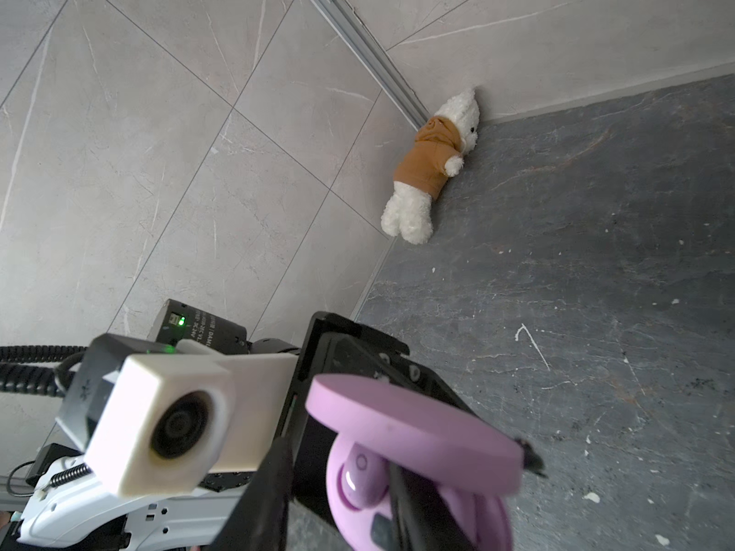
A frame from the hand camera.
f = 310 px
For a straight-on approach to the lilac earbud at (364,477), what lateral and vertical repositioning does the gripper need first? I need it in centimeters. 0.6 centimetres to the right, 0.7 centimetres down
